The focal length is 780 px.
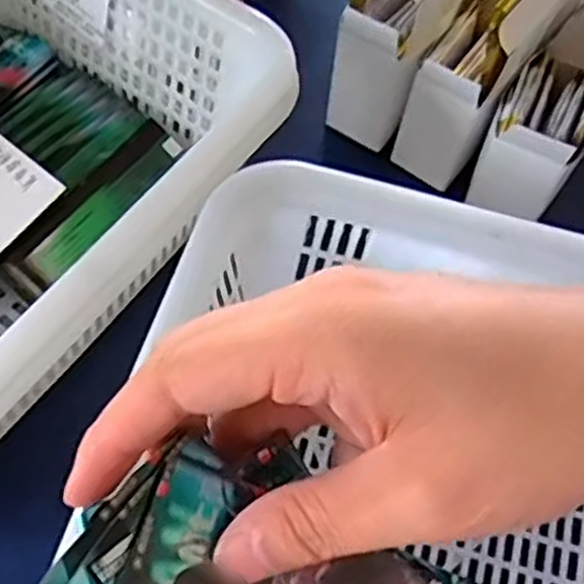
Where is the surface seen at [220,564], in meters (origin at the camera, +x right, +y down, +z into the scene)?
(-0.020, 0.075, 0.210)

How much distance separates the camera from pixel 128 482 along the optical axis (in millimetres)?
214

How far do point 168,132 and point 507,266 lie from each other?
22.3 centimetres

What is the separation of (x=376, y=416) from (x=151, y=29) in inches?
12.80

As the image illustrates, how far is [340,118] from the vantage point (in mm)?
513

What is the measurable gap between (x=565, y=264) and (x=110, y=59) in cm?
29.1

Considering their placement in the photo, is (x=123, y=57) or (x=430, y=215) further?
(x=123, y=57)

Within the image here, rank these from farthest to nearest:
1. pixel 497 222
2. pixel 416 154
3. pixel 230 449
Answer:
pixel 416 154 → pixel 497 222 → pixel 230 449

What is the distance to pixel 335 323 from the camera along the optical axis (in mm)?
186

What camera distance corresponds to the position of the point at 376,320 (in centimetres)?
18.5

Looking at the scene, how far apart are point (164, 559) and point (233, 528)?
20mm

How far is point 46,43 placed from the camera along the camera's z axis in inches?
19.65

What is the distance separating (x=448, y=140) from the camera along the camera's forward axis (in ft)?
1.547

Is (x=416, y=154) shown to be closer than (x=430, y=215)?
No

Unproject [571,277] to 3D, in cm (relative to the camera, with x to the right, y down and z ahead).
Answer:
(12.7, -0.6, 35.9)

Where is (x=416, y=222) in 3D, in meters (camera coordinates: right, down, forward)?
(0.058, -0.032, 0.365)

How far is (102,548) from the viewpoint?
20.2 centimetres

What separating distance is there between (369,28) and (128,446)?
0.314 meters

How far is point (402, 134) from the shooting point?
0.493 meters

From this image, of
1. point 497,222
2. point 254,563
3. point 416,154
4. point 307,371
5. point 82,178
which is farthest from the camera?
point 416,154

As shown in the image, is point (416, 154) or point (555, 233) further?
point (416, 154)

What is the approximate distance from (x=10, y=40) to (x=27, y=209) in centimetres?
12.8

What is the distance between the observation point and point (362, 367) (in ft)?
0.604
